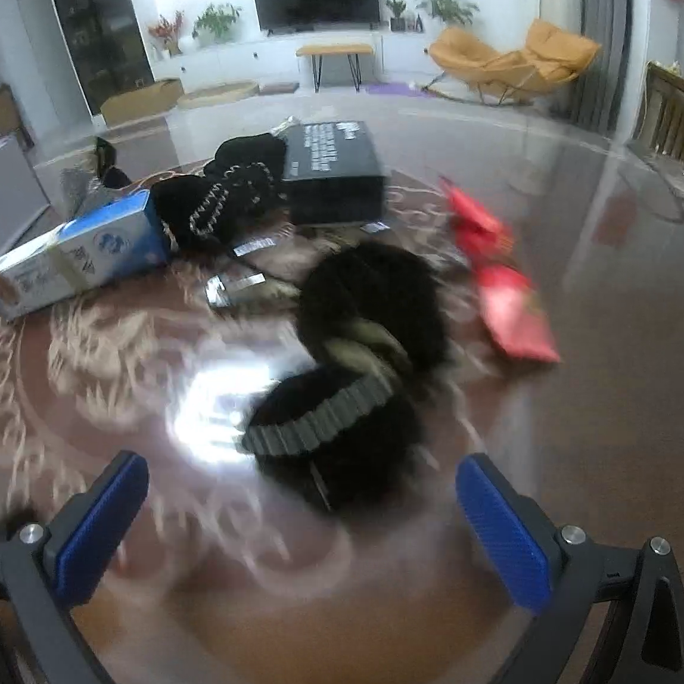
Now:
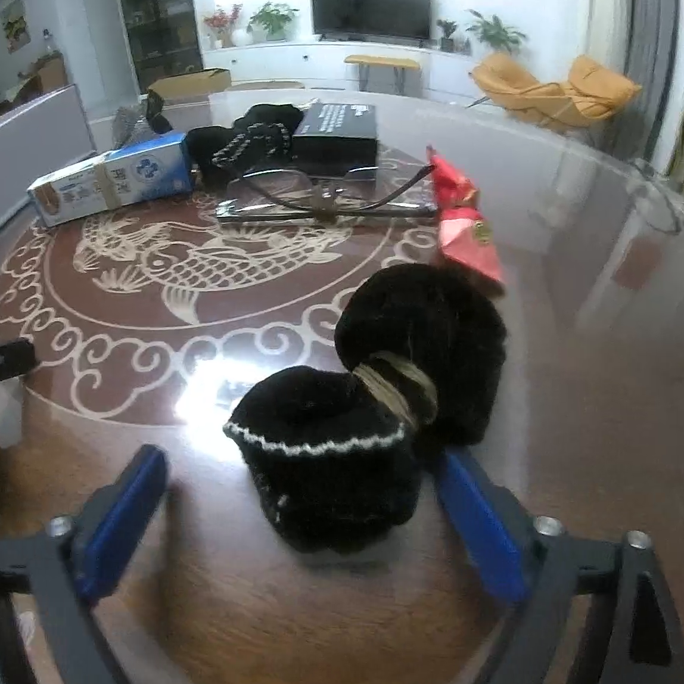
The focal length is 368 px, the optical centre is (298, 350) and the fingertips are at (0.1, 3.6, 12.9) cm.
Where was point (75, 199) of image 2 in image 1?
[35, 287]
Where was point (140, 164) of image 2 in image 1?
[101, 240]
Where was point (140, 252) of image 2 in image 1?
[125, 360]
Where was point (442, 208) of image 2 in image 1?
[475, 265]
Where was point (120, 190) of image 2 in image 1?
[84, 271]
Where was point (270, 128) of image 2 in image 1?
[250, 170]
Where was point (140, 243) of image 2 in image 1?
[121, 346]
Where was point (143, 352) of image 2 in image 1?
[165, 513]
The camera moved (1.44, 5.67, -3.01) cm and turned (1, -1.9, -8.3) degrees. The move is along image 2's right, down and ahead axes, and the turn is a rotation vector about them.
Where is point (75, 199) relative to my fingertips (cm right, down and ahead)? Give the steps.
Same point in image 1: (35, 287)
Lens distortion: too large to triangulate
Depth ≈ 23.5 cm
Right of the camera ≈ -17.7 cm
Down from the camera ≈ -12.0 cm
From the fingertips = (right, down, depth) − fingertips = (-17.7, -12.0, 23.5) − (0.1, 3.6, 12.9) = (-17.8, -15.6, 10.6) cm
Would the fingertips close on that exact spot? no
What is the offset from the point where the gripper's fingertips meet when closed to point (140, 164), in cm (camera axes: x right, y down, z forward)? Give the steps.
Same point in image 1: (101, 240)
Lens distortion: too large to triangulate
Depth ≈ 22.2 cm
Right of the camera ≈ -11.4 cm
Down from the camera ≈ -13.4 cm
From the fingertips = (right, down, depth) − fingertips = (-11.4, -13.4, 22.2) − (0.1, 3.6, 12.9) = (-11.5, -17.0, 9.3) cm
Would the fingertips close on that exact spot? no
